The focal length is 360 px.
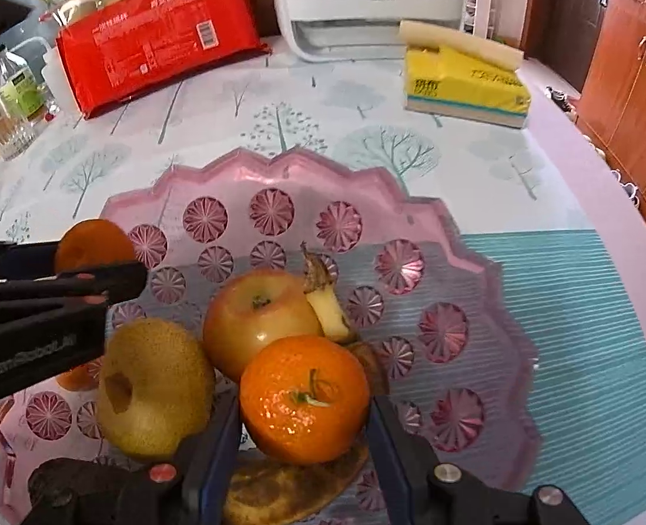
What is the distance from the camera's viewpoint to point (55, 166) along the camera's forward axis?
375mm

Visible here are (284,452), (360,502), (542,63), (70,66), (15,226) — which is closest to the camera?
(284,452)

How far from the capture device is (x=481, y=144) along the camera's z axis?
32.2 centimetres

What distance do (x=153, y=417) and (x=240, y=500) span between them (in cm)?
5.3

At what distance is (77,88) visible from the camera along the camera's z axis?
397mm

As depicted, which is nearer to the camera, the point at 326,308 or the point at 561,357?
the point at 326,308

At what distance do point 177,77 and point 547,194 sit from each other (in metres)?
0.51

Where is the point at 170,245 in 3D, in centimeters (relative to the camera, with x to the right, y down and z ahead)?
(-9.7, -1.3, 21.5)

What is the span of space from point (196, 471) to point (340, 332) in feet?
0.31

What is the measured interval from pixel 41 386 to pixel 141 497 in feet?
0.51

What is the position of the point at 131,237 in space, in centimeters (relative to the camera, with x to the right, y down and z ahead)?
(-12.1, -1.9, 20.6)

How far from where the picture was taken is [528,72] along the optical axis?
212.4cm

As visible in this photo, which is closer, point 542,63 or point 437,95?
point 437,95

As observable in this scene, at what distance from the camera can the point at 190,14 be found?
1.301 ft

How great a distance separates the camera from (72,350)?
82 mm

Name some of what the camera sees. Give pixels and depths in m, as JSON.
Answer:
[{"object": "tangerine", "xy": [305, 398], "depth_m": 0.098}, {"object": "pink tray", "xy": [479, 271], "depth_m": 0.155}]

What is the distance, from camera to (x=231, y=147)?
0.34m

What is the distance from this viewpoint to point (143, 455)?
13.2 cm
